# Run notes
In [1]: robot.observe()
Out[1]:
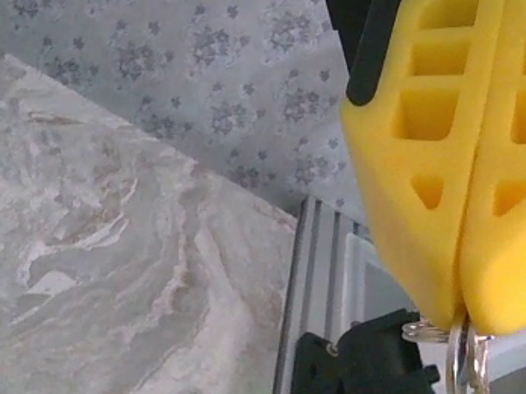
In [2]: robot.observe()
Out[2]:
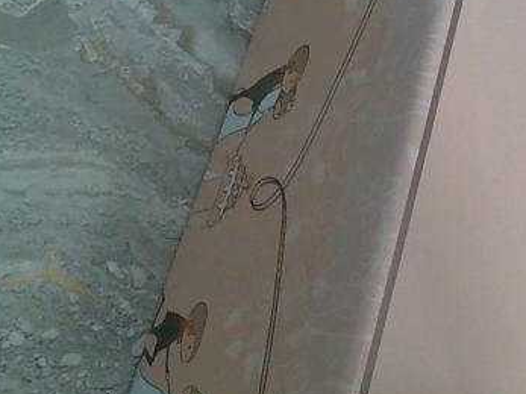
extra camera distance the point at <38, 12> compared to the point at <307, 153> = 3.7 centimeters
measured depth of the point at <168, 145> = 15.8 centimeters
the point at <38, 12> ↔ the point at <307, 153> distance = 7.7 centimeters
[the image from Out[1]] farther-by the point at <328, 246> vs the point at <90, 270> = 19.0 centimeters
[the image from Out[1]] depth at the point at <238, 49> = 61.9 centimeters
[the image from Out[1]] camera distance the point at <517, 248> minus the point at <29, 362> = -34.9 centimeters
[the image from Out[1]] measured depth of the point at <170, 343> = 49.5 centimeters
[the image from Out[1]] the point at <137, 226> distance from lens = 55.4 centimeters
